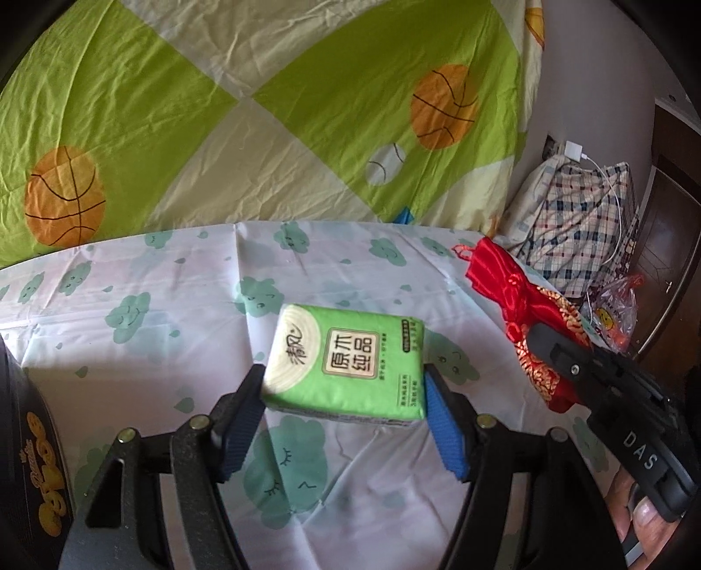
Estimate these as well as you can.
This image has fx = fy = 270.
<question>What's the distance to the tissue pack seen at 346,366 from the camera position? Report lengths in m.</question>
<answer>About 0.106 m</answer>
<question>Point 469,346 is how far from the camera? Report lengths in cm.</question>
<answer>About 22.6 cm</answer>
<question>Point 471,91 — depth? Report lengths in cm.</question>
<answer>About 29.8 cm</answer>
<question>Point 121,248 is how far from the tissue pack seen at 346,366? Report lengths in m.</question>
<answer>About 0.325 m</answer>
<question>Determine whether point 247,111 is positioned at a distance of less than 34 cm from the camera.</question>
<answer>Yes</answer>
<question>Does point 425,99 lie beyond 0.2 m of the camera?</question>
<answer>Yes</answer>
